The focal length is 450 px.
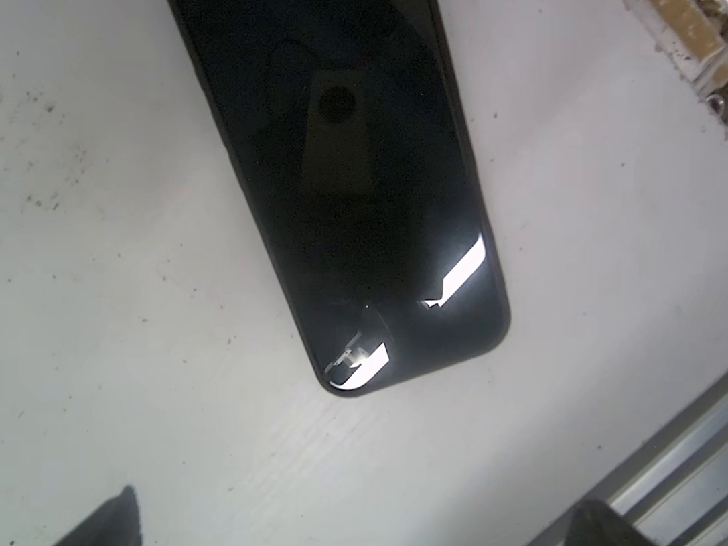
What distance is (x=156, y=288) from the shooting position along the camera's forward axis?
16.2cm

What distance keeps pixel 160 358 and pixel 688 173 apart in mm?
203

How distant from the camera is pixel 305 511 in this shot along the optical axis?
196 millimetres

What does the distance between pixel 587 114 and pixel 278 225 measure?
0.111m

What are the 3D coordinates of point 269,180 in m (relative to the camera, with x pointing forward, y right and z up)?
(0.151, -0.032, 0.029)

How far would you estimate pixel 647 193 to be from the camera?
16.4cm

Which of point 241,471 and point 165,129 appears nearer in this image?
point 165,129

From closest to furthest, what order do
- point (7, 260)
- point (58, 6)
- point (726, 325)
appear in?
point (58, 6)
point (7, 260)
point (726, 325)

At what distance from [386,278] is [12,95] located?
5.30 inches

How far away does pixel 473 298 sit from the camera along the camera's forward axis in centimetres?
16.7

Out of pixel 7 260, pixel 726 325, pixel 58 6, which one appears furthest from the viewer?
pixel 726 325

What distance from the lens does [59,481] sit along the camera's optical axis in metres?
0.183

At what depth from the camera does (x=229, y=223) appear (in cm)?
15.7

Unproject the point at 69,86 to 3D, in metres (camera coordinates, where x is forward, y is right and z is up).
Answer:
(0.140, -0.094, 0.056)

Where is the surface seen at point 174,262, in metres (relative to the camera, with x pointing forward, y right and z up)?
(0.160, -0.068, 0.004)

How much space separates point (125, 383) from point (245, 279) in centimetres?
6.3

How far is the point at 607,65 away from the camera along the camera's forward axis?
15.1 centimetres

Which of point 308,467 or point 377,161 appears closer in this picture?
point 377,161

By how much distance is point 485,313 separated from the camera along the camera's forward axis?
0.553 feet

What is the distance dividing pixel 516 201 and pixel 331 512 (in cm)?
14.3

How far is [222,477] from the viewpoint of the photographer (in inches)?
7.42

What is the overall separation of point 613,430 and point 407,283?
0.112 metres
